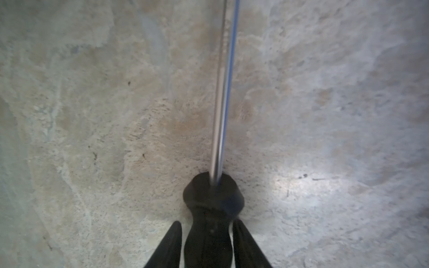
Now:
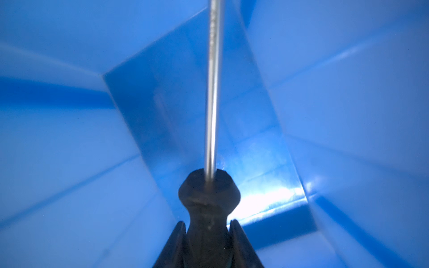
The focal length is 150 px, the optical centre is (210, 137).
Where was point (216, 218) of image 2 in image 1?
moved
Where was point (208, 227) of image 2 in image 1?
moved
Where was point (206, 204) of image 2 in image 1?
moved
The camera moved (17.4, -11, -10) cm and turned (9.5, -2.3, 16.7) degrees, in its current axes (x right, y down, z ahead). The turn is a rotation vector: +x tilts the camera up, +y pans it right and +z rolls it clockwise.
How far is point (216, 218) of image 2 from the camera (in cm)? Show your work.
Match in image 1: it moved, so can't triangulate
Depth ≈ 7.1 cm
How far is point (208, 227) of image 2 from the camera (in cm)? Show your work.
Match in image 1: it moved, so can't triangulate
Depth ≈ 7.0 cm
